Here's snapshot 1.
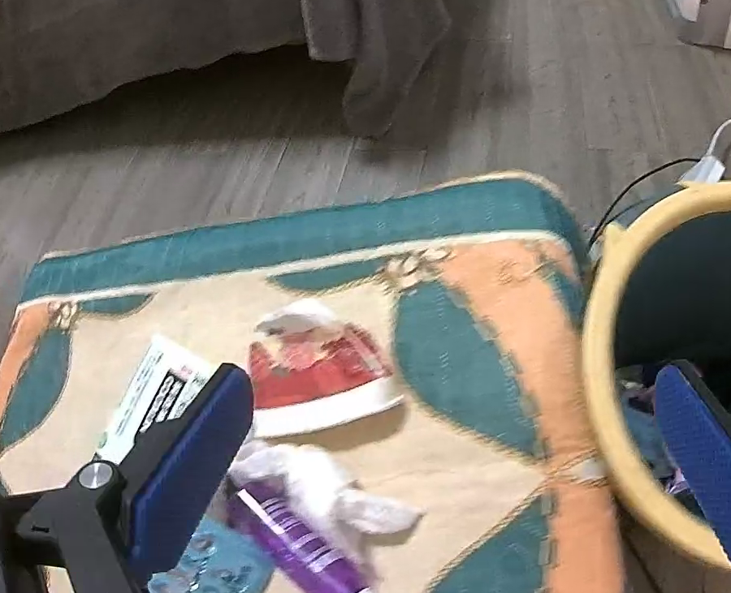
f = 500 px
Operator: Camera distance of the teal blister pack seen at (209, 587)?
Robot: It's about 0.252 m away.
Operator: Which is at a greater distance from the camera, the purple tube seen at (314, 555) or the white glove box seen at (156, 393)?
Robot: My answer is the white glove box.
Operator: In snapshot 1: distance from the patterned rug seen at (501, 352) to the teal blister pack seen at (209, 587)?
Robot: Straight line: 0.232 m.
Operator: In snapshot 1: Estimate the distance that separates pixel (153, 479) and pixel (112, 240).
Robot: Somewhere around 0.853 m.
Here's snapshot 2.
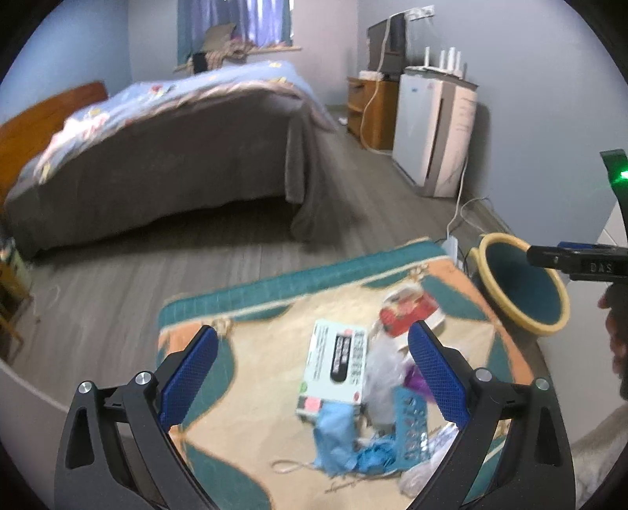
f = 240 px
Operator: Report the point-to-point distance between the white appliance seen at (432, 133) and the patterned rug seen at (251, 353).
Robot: The distance is about 1.044 m.
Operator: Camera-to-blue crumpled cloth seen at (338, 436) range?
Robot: About 0.178 m from the camera.
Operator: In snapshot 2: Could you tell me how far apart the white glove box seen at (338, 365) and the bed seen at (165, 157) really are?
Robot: Close to 0.768 m.
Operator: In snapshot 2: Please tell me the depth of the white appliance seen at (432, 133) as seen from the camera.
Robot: Approximately 0.848 m.
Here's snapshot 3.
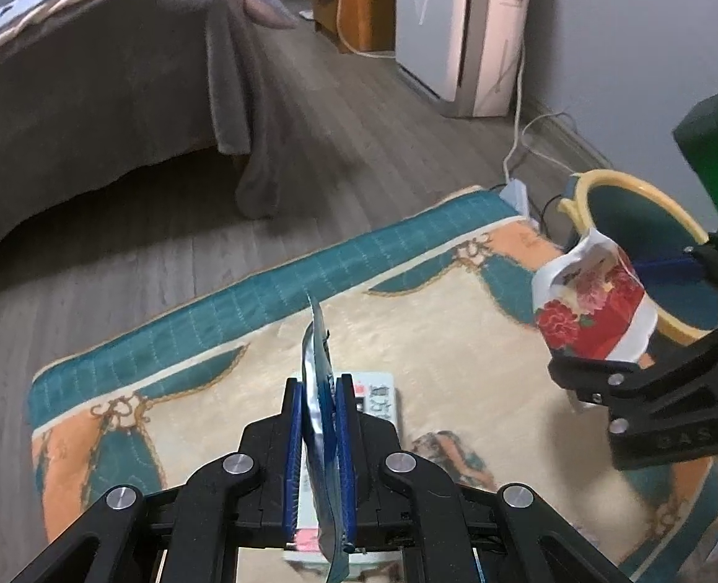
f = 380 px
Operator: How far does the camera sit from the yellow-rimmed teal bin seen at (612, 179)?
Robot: About 0.406 m from the camera.
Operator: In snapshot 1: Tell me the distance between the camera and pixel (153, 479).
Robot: Roughly 0.076 m from the viewpoint.
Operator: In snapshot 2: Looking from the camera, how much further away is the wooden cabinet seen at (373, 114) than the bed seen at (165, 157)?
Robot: Just about 0.721 m.
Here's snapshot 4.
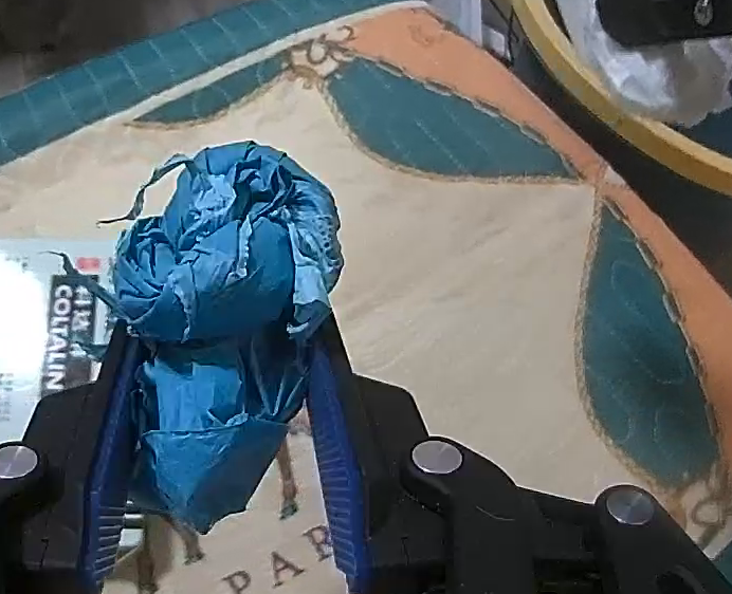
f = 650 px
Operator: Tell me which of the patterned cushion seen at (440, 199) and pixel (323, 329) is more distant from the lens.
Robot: My answer is the patterned cushion seen at (440, 199).
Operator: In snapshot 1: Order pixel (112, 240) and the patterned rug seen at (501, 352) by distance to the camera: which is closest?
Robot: That's the patterned rug seen at (501, 352).
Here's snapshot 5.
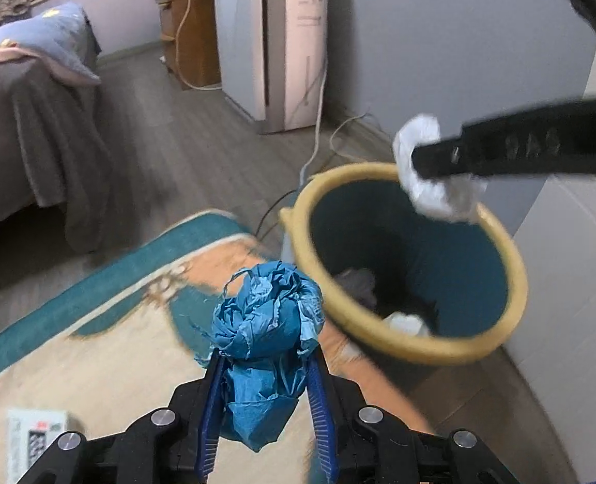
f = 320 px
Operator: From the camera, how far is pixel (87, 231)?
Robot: About 0.609 m.
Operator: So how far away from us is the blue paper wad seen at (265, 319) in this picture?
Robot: The blue paper wad seen at (265, 319) sits about 0.101 m away.
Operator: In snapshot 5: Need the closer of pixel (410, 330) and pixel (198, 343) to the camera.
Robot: Pixel (198, 343), it seems.
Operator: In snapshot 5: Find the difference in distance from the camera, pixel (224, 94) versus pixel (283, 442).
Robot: Close to 0.998 m.
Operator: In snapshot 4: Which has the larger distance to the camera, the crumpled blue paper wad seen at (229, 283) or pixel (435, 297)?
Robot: It's pixel (435, 297).
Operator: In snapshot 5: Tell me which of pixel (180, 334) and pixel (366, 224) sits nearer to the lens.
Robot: Pixel (180, 334).
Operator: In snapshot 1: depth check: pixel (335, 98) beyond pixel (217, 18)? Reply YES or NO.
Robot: YES
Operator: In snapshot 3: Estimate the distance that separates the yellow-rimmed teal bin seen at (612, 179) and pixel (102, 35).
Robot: I get 0.784 m.
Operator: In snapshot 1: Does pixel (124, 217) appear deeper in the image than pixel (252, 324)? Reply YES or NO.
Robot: YES
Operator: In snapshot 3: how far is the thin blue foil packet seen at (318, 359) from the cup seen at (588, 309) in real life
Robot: Around 0.150 m.
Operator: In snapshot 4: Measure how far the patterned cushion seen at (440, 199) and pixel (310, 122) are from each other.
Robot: Roughly 0.077 m.
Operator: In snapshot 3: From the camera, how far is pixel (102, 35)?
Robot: It's roughly 0.402 m from the lens.
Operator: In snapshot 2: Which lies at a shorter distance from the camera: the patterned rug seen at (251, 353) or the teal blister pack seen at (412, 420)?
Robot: The teal blister pack is in front.
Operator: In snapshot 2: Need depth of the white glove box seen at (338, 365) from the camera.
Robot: Around 0.269 m.
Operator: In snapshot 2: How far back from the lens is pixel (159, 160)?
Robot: 0.624 m.
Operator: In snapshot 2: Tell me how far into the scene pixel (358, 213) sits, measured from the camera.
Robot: 0.943 m from the camera.
